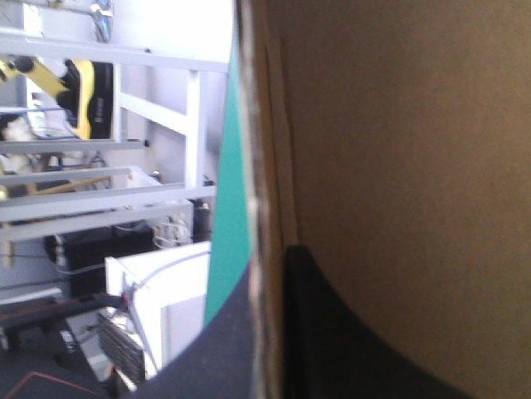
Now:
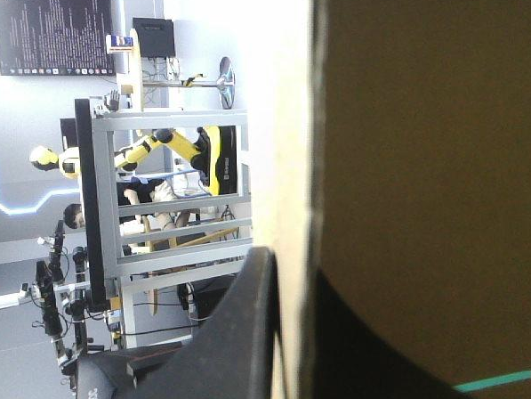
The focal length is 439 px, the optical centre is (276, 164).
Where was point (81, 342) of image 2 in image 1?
out of view
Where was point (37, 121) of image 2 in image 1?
out of view
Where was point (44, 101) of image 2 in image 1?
out of view
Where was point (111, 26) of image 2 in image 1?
out of view
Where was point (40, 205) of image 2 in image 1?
out of view
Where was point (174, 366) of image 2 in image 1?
on the gripper
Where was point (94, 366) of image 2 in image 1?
out of view
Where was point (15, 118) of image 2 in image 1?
out of view
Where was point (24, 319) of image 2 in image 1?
out of view
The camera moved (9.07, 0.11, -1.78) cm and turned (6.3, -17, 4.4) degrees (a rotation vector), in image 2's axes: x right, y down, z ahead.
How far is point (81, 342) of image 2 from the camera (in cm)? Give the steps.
Match in image 1: out of view, so can't triangulate
Depth by eye ≈ 229.4 cm
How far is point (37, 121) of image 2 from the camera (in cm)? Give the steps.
Match in image 1: out of view, so can't triangulate
Depth by eye ≈ 435.0 cm
